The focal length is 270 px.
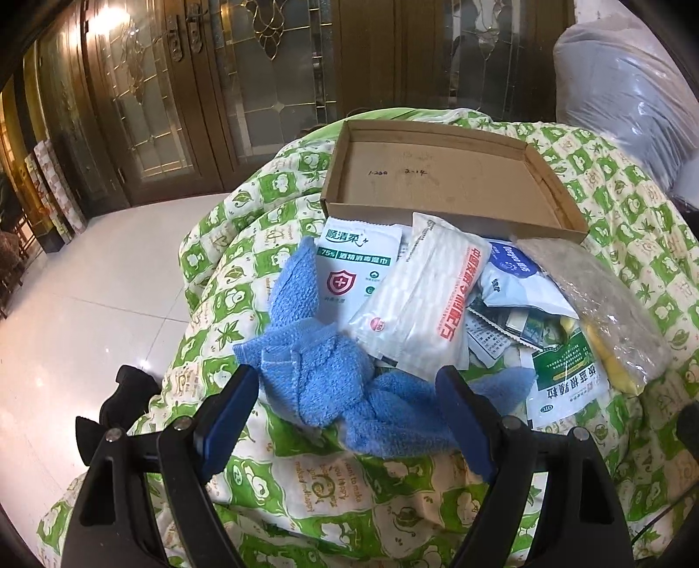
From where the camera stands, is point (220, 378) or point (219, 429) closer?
point (219, 429)

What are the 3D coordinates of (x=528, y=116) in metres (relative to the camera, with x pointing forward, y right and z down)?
(0.746, 0.765, -0.751)

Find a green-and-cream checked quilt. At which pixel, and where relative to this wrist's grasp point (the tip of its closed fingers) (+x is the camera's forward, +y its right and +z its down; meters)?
(245, 266), offset (0.113, -0.096, -0.062)

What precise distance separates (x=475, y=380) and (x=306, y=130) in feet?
3.841

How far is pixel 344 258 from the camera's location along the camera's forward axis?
0.213 metres

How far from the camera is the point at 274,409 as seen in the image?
0.401 ft

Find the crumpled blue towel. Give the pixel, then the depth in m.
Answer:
(332, 384), 0.120 m

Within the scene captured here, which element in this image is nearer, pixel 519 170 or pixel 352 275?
pixel 352 275

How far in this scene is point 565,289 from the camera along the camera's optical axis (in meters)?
0.160

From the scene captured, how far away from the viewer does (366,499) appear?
0.119 m

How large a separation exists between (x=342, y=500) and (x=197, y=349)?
5.99 inches

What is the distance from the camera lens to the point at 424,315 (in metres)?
0.158

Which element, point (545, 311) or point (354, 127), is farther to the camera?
point (354, 127)

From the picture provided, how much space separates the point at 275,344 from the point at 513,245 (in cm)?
23.9

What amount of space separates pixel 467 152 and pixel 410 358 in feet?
1.123

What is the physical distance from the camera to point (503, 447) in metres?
0.060

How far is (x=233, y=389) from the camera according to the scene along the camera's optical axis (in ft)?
0.288

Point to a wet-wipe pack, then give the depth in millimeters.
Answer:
(353,266), 207 millimeters

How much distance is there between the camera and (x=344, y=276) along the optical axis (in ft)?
0.659

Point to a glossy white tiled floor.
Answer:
(88, 297)

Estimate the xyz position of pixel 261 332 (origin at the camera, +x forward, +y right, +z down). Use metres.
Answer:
(0.191, -0.062, 0.027)

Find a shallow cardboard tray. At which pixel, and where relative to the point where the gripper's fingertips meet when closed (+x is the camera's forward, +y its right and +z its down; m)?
(441, 174), offset (0.172, 0.120, -0.187)
